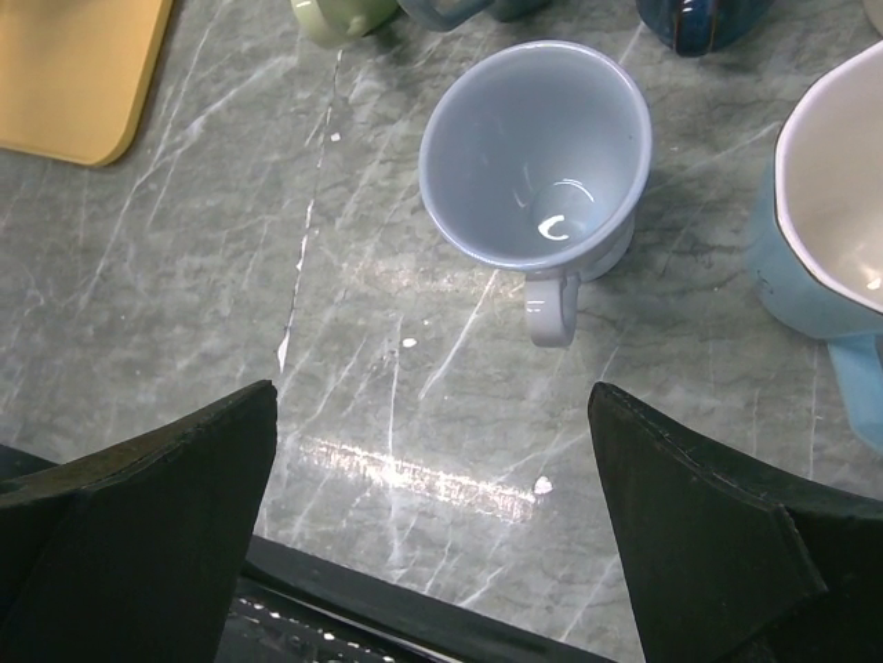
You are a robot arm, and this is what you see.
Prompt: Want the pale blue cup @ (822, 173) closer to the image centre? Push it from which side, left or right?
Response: right

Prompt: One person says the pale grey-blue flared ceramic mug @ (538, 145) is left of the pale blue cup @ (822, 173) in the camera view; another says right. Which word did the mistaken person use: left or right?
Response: right

